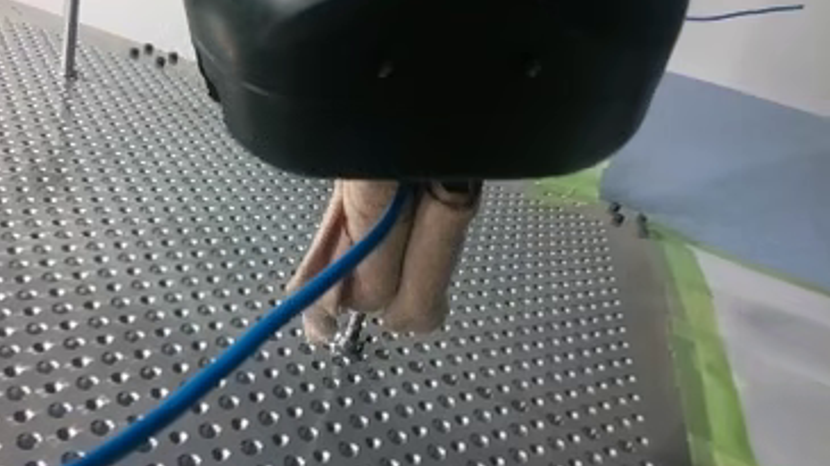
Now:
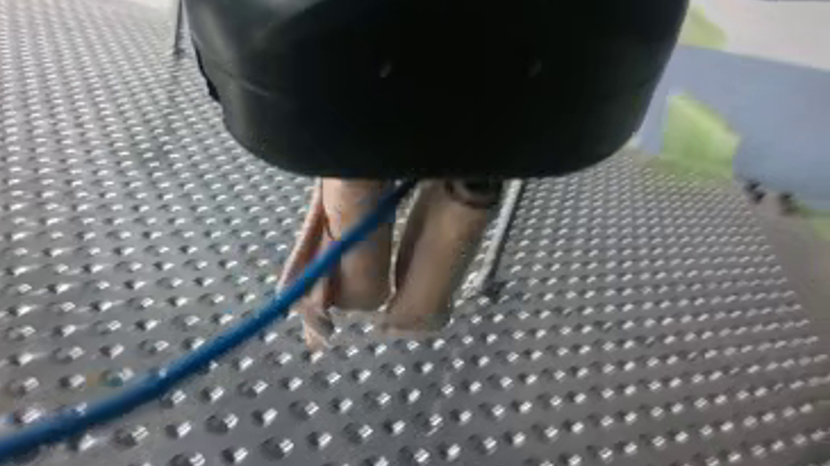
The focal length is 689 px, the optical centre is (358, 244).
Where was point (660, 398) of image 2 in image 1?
[482, 450]
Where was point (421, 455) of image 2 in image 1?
out of view
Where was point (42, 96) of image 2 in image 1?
out of view
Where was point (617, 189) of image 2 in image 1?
[489, 218]
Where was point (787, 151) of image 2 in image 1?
[656, 165]
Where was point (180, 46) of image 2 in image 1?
[76, 61]
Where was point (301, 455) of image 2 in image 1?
out of view
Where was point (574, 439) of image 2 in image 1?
out of view
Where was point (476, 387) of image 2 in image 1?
[323, 450]
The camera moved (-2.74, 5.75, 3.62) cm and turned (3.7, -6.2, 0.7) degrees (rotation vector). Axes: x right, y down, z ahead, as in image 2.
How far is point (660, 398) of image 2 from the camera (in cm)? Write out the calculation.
Match in image 1: (482, 450)
Lens distortion: small
Corrected for the turn = (482, 450) rotated by (-3.7, 6.2, -0.7) degrees = (567, 504)
Shift in y = 504 - 398 = 106 px
Pixels from centre = 504 - 244 = 260 px
Depth = (focal length · move down - pixels from centre · move ahead) / shift = (689 · 5.75 - 260 · 3.62) / 106 = (3961.75 - 941.2) / 106 = 3020.55 / 106 = 28.5 cm
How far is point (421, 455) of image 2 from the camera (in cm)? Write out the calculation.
Match in image 1: out of view, so can't triangulate
Estimated depth ≈ 23.0 cm
